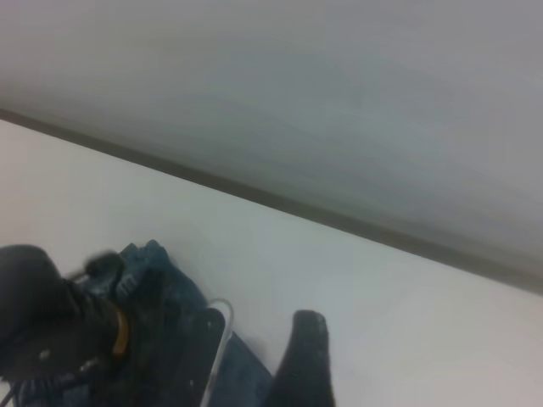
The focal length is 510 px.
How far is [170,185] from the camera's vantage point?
0.718m

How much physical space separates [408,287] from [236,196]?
253mm

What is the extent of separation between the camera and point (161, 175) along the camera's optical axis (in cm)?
72.5

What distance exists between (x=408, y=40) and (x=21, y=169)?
56.5cm

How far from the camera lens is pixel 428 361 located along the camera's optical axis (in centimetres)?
58.7

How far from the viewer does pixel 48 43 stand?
0.646 metres

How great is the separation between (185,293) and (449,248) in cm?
36.2

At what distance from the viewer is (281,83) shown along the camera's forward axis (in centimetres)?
55.3

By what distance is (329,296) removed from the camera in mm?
629

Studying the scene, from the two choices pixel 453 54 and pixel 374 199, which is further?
pixel 374 199

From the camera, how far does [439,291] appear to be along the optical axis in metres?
0.624

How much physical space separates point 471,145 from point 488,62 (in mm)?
115

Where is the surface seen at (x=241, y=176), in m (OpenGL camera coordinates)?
(-0.038, 0.048, -0.774)

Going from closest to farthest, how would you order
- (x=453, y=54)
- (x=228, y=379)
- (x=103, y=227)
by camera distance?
(x=453, y=54)
(x=228, y=379)
(x=103, y=227)

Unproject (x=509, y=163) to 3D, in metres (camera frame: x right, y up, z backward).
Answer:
(0.249, 0.047, -0.535)

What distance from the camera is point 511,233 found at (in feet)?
2.129

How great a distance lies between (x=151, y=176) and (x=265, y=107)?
0.218m

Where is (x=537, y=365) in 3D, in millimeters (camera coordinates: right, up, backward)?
(300, -174, -578)

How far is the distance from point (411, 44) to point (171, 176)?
38.8cm

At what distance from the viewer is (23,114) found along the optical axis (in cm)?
85.0

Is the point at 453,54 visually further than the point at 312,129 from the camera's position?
No

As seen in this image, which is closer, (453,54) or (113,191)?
(453,54)

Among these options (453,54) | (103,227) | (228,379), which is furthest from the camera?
(103,227)
